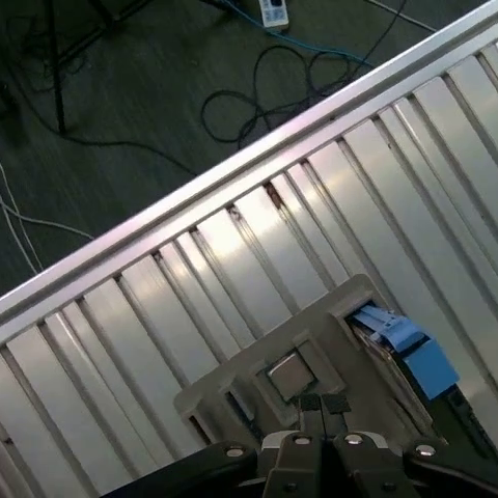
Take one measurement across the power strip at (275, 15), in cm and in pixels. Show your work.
Actual size ≈ 7.8 cm
Edges: (261, 15), (287, 15)
Size in the image = 287 - 261 = 26 px
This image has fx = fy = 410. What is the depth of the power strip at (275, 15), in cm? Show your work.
Distance from the camera = focal length · actual size / size in the image = 410 · 7.8 / 26 = 123.0 cm
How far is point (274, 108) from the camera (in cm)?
124.0
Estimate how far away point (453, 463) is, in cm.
10.4
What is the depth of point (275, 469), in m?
0.10
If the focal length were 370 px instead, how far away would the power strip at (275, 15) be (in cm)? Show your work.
Distance from the camera = focal length · actual size / size in the image = 370 · 7.8 / 26 = 111.0 cm
